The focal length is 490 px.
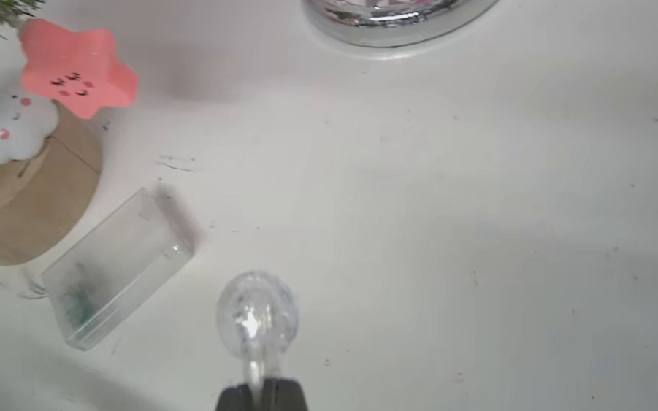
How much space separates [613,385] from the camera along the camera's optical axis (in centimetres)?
23.2

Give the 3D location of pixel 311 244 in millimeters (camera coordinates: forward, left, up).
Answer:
(272, 12, -18)

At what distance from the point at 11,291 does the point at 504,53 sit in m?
0.329

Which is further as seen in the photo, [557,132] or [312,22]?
[312,22]

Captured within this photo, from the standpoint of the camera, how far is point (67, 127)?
0.278m

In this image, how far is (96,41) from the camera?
23.7 centimetres

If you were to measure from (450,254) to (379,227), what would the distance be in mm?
34

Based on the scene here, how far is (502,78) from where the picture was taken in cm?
30.6

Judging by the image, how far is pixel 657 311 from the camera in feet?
0.800

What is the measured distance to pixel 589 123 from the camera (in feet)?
0.938

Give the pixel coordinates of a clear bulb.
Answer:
(254, 318)

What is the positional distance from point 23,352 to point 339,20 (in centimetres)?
27.4

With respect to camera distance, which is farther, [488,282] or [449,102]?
[449,102]

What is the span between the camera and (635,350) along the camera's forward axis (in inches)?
9.36

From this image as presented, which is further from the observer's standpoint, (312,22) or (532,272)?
(312,22)

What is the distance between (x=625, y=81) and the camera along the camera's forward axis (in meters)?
0.295

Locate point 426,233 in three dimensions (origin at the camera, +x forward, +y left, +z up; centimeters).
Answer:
(26.8, -4.5, -1.1)

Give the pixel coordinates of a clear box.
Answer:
(117,269)

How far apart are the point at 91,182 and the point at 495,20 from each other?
273 mm
